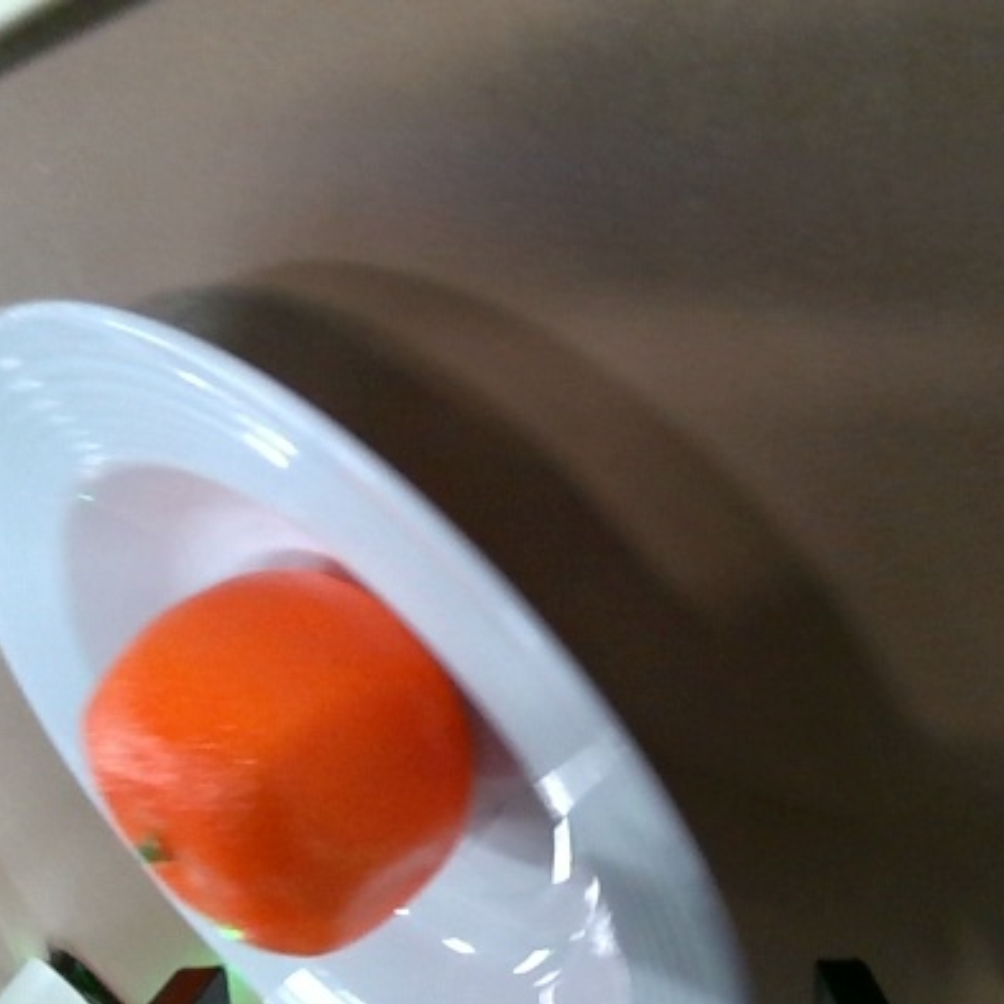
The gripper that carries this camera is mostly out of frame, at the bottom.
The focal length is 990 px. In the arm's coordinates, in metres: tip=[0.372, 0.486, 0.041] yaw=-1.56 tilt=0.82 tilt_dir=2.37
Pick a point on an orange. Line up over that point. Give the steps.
Orange: at (279, 757)
Going straight down, the gripper lands at: (604, 886)
Offset right in the image ≈ -0.042 m
Offset up in the image ≈ 0.033 m
Image right, in the arm's axes = (cos(yaw), sin(yaw)) = (cos(-1.56), sin(-1.56)) = (0.011, -1.000)
Image up, in the arm's axes = (-sin(yaw), cos(yaw)) = (1.000, 0.011)
Move = offset right × image right + offset up × image up = -0.042 × (0.011, -1.000) + 0.033 × (1.000, 0.011) = (0.033, 0.042) m
New position = tip + move = (0.372, 0.486) + (0.033, 0.042) = (0.405, 0.528) m
Distance to move = √(0.033² + 0.042²) = 0.053 m
Lined up before moving (within 0.02 m)? 0.053 ≥ 0.02, so no
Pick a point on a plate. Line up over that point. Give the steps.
Plate: at (24, 412)
Going straight down, the gripper lands at: (604, 886)
Offset right in the image ≈ -0.120 m
Offset up in the image ≈ 0.066 m
Image right, in the arm's axes = (cos(yaw), sin(yaw)) = (cos(-1.56), sin(-1.56)) = (0.011, -1.000)
Image up, in the arm's axes = (-sin(yaw), cos(yaw)) = (1.000, 0.011)
Move = offset right × image right + offset up × image up = -0.120 × (0.011, -1.000) + 0.066 × (1.000, 0.011) = (0.065, 0.121) m
New position = tip + move = (0.372, 0.486) + (0.065, 0.121) = (0.437, 0.607) m
Distance to move = √(0.065² + 0.121²) = 0.137 m
Lined up before moving (within 0.02 m)? 0.137 ≥ 0.02, so no
